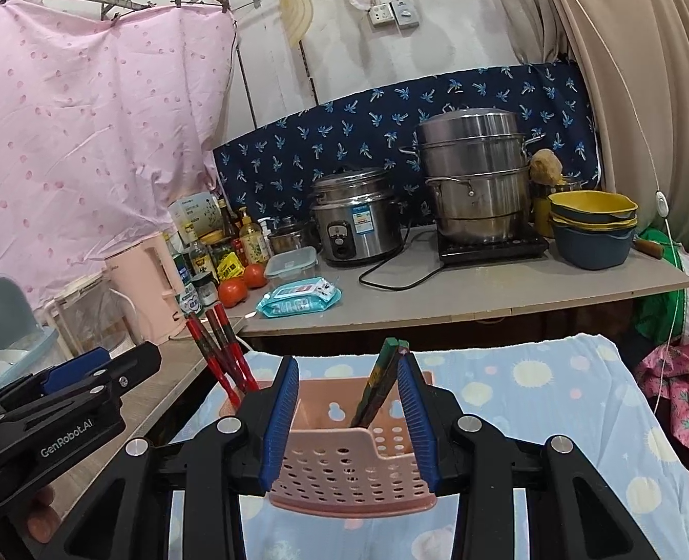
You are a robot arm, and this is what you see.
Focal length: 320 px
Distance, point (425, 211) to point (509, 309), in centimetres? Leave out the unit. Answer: 66.4
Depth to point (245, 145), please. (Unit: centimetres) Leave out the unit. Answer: 114.5
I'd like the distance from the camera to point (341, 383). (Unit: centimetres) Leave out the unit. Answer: 27.6
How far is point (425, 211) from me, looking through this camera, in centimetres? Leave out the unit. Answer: 111.7
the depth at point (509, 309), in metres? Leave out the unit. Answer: 0.526
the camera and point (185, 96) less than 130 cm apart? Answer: Yes
